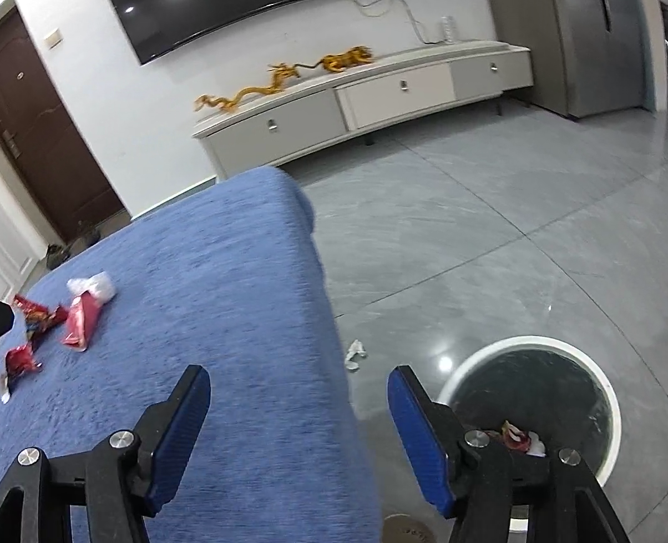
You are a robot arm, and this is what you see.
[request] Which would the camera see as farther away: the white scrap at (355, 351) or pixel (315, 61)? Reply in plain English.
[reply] Of the white scrap at (355, 351) and pixel (315, 61), the one with the larger depth is pixel (315, 61).
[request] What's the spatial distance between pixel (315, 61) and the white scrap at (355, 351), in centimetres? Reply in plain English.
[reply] The real-world distance between pixel (315, 61) and the white scrap at (355, 351) is approximately 142.6 centimetres.
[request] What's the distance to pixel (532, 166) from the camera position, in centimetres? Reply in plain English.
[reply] The distance from the camera to pixel (532, 166) is 117.4 centimetres.
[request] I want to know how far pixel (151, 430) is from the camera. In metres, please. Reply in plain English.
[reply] Relative to the camera, pixel (151, 430) sits at a depth of 0.072 metres.
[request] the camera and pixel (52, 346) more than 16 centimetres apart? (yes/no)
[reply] Yes.
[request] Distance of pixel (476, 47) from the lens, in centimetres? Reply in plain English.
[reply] Along the camera's viewing axis, pixel (476, 47) is 139.3 centimetres out.
